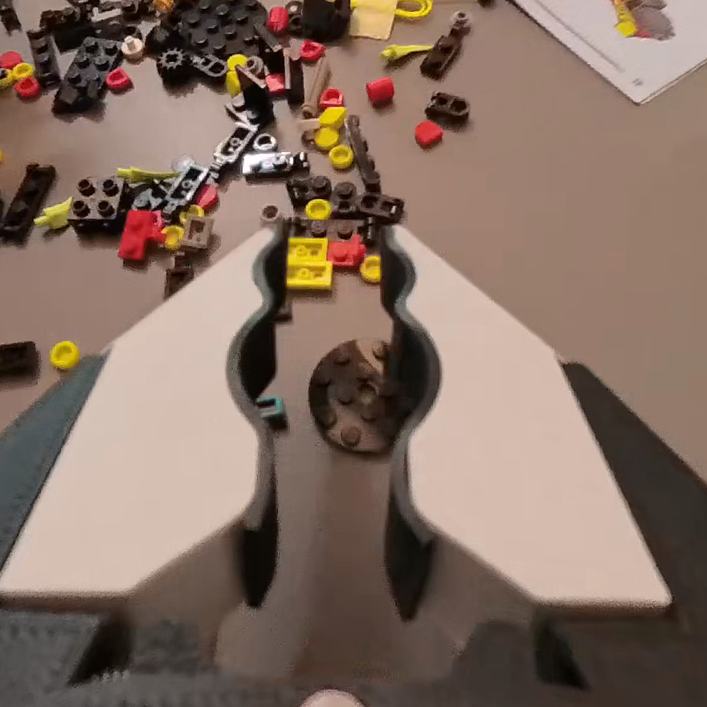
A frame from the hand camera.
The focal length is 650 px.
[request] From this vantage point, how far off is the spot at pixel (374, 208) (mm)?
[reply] 197 millimeters
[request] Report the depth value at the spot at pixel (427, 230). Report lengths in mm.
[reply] 199 millimeters
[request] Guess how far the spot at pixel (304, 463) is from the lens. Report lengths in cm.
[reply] 17.6 centimeters
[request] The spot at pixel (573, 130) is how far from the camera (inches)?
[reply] 8.2 inches
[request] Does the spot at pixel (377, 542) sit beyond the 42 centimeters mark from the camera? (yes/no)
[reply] no
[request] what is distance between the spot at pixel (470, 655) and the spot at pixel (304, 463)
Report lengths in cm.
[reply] 11.7 centimeters
